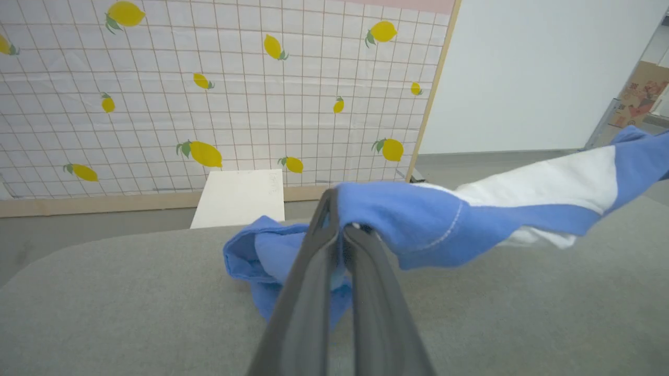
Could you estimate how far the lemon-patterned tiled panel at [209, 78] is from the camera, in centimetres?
About 64.0 centimetres.
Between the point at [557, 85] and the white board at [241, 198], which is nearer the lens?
The white board at [241, 198] is closest.
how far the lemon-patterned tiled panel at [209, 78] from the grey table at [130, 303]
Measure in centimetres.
Estimated: 56.3 centimetres.
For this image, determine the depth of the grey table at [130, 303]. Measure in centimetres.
Roughly 23.6 centimetres from the viewpoint.
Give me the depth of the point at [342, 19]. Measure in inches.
24.7 inches.
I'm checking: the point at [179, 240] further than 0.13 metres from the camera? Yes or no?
Yes
